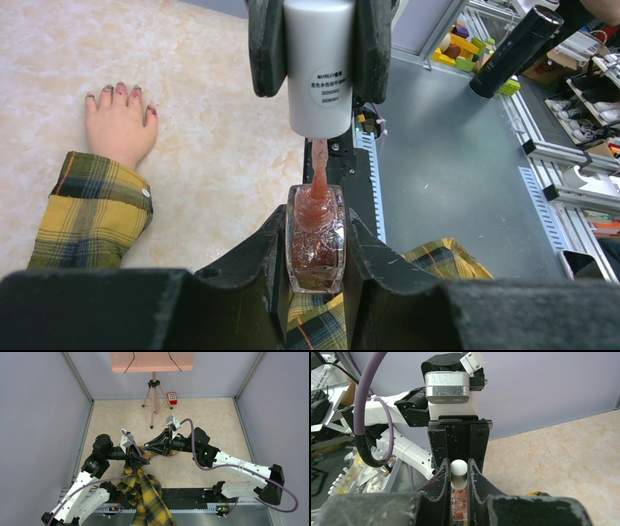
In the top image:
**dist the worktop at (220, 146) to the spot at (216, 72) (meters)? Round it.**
0.17 metres

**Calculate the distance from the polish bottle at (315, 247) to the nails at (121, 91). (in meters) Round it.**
0.49 metres

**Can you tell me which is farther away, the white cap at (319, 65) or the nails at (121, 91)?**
the nails

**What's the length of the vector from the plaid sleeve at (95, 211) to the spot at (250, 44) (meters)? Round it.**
0.36 metres

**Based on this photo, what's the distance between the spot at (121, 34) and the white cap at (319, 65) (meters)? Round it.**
0.66 metres

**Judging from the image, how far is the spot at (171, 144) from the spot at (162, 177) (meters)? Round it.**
0.06 metres

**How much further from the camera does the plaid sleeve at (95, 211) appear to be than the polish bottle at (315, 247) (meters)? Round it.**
0.23 metres

